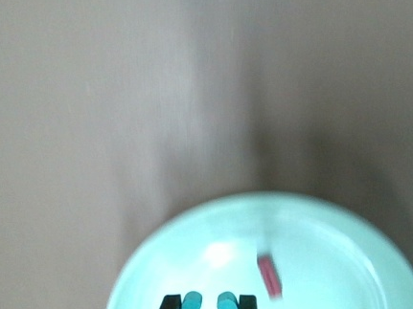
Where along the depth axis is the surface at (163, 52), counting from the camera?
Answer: Maybe 8.8in.
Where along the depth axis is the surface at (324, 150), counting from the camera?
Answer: Maybe 8.6in.
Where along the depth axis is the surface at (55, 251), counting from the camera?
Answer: Maybe 9.7in.
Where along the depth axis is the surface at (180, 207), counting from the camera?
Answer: Maybe 9.2in.
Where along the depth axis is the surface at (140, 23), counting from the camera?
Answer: Maybe 8.8in.
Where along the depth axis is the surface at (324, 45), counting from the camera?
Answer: Maybe 8.4in.
